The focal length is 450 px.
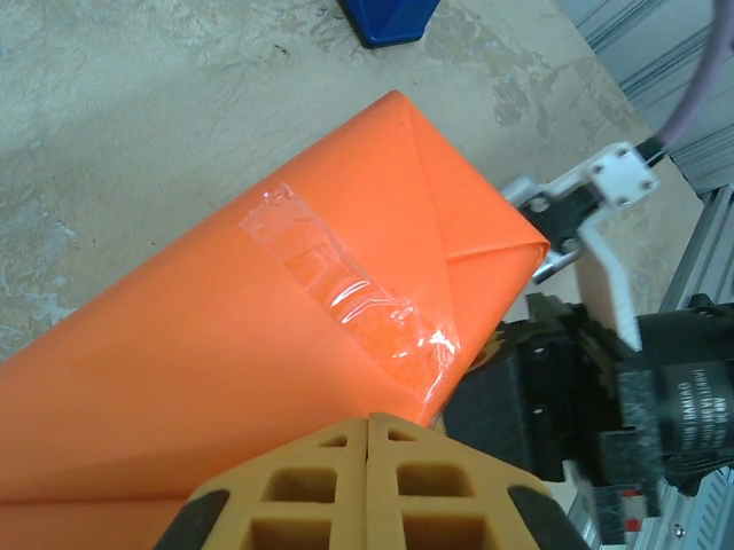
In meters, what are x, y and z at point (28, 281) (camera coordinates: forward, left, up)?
(0.203, 0.154, -0.004)

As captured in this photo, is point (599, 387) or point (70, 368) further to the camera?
point (599, 387)

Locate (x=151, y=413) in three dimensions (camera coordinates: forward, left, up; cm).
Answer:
(8.3, 4.0, -2.7)

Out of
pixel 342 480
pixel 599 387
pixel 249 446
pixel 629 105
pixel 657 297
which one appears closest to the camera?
pixel 342 480

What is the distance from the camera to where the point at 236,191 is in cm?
26.2

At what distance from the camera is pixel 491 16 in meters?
0.433

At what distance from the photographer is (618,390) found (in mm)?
144

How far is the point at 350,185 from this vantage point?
110 mm

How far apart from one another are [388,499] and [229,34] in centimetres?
30.8

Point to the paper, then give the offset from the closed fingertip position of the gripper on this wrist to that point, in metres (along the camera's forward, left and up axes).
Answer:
[138, 367], offset (-0.009, 0.043, 0.016)

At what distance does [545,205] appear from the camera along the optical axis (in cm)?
16.4

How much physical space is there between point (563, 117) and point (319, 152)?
16.12 inches

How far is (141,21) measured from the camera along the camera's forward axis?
0.865 feet

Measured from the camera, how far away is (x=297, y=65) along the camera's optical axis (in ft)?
1.009

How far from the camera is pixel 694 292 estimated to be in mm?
466

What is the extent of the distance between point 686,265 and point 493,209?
466 mm

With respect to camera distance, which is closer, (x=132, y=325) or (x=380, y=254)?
(x=132, y=325)

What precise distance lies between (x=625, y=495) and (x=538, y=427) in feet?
0.116
